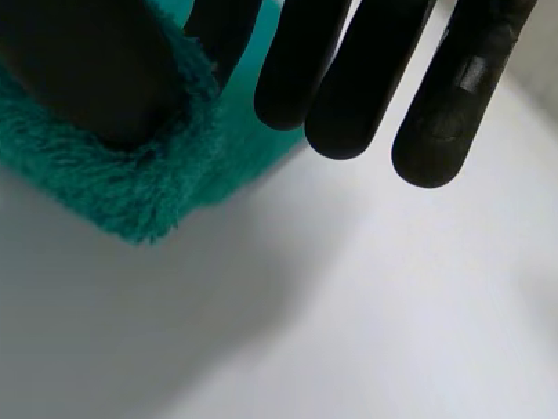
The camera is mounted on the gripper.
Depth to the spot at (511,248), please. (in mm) 295 millimeters
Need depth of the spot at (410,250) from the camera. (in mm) 237 millimeters
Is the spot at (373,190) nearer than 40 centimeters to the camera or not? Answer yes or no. Yes
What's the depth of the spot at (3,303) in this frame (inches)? 5.1 inches
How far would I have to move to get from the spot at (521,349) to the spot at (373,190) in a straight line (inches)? 3.7 inches
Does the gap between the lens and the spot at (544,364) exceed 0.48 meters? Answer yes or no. No
